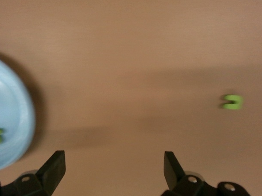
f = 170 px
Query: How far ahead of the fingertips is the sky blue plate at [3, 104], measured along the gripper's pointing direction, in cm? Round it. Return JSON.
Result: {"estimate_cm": 11}
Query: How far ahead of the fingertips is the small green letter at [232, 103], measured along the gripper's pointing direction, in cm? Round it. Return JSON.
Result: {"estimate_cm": 11}
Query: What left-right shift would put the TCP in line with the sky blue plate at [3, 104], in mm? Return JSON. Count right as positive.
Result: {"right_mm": -186}
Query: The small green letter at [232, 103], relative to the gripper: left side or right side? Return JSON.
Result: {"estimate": "right"}
